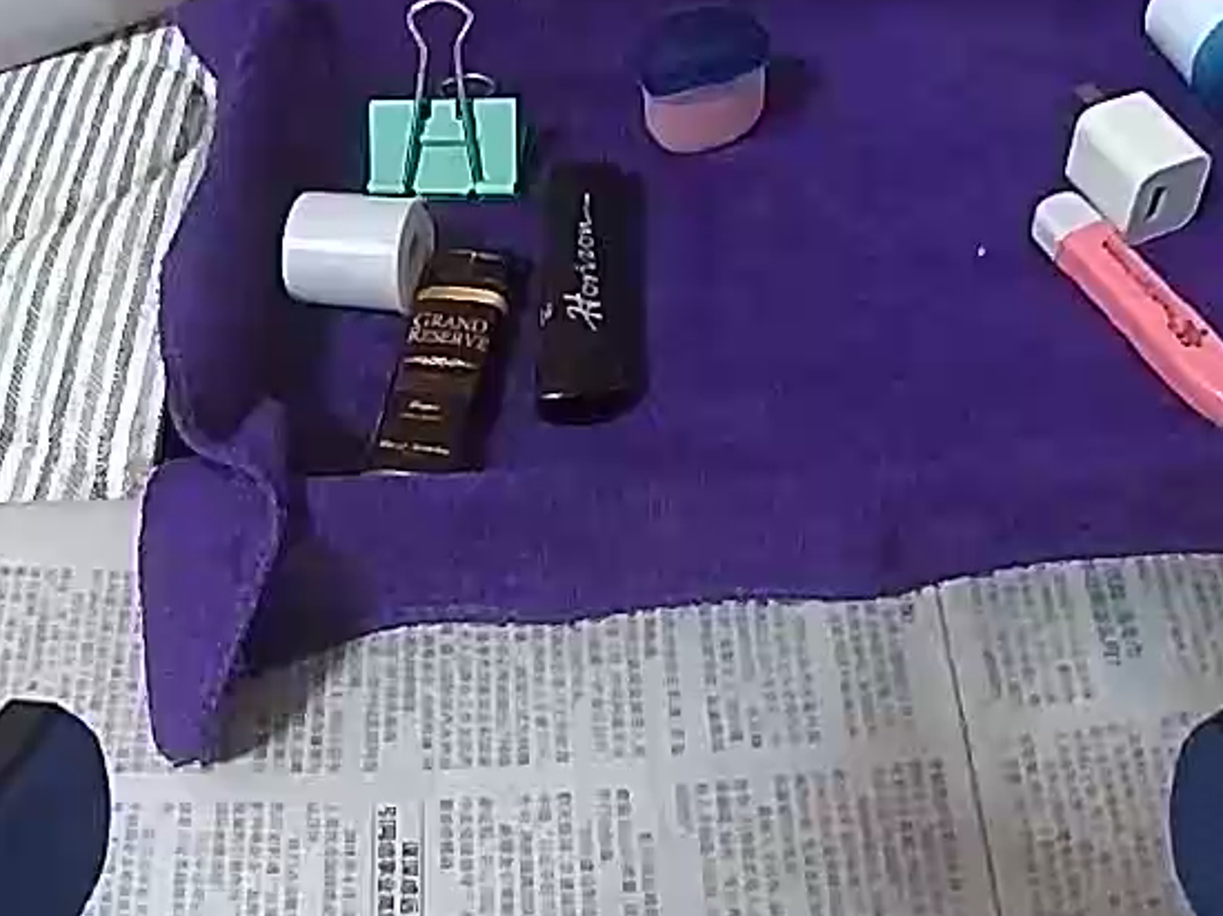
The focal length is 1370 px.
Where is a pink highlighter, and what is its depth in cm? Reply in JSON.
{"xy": [1146, 312], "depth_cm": 31.9}
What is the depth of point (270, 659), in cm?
28.3
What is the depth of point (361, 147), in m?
0.384
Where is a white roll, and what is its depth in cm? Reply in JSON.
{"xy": [352, 252], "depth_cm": 32.6}
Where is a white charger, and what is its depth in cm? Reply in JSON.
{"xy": [1135, 167], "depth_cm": 33.2}
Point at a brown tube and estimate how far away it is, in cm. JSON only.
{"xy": [448, 363], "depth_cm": 32.0}
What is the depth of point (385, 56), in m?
0.400
